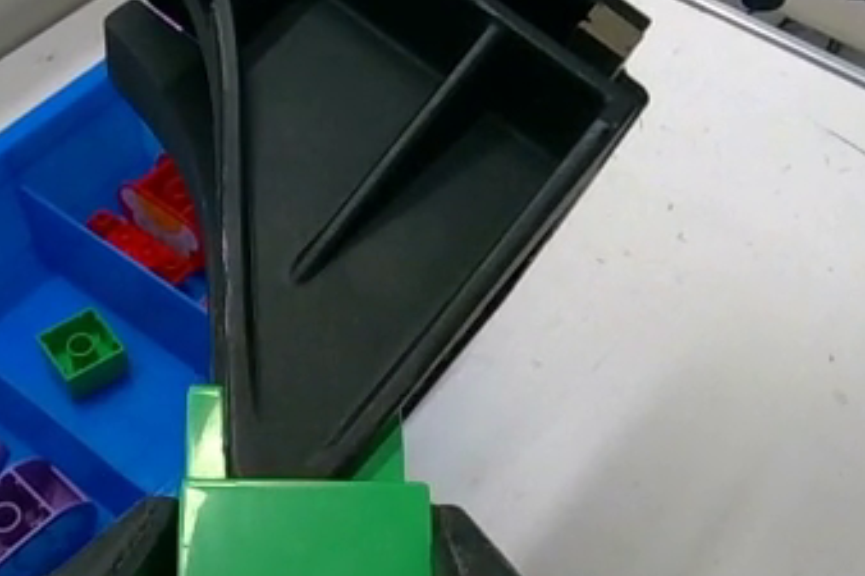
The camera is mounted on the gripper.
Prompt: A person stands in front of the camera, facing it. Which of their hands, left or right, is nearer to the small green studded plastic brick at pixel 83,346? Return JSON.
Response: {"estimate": "right"}

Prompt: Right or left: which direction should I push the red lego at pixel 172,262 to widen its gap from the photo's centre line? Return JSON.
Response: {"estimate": "left"}

